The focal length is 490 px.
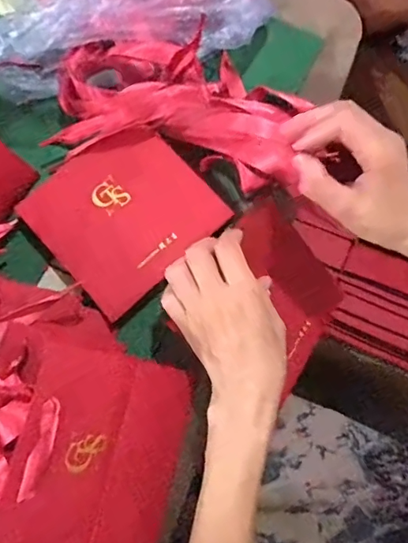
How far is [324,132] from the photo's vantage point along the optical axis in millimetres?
350

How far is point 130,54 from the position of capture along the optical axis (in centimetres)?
45.4

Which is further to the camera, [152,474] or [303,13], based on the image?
[303,13]

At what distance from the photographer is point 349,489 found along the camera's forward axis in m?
0.48

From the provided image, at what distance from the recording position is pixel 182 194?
0.43m

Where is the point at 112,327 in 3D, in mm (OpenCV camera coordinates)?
(-77, 47, 421)

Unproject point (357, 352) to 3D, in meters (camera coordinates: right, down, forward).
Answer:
(0.218, 0.115, 0.677)

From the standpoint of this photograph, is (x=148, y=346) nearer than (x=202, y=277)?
No

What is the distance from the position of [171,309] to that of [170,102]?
197mm

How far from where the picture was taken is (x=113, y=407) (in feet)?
1.22

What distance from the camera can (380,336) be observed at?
668mm

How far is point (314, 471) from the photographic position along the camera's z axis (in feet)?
1.62

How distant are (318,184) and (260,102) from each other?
132 mm

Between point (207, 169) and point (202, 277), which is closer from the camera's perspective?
point (202, 277)

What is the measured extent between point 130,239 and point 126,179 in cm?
5.7

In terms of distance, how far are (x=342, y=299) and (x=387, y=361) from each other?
0.11 m

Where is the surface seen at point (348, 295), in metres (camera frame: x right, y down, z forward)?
(0.203, 0.033, 0.673)

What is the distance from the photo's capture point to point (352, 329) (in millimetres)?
675

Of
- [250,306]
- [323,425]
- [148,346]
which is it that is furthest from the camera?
[323,425]

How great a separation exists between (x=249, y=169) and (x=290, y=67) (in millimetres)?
125

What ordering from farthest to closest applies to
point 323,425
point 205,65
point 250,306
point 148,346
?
point 323,425 → point 205,65 → point 148,346 → point 250,306

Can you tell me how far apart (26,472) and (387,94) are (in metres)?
0.61

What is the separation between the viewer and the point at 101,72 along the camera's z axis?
458 mm
